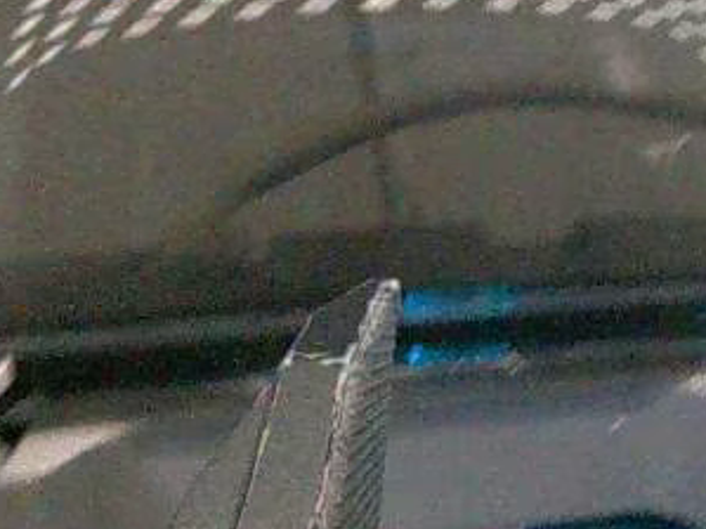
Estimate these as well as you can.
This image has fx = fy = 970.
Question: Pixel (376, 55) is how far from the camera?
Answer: 36.8 cm

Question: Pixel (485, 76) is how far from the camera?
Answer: 37.6 cm

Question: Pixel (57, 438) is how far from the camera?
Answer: 39.0 cm

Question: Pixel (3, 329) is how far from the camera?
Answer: 40.2 cm

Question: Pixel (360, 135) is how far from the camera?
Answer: 38.1 cm

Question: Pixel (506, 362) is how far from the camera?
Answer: 41.1 cm

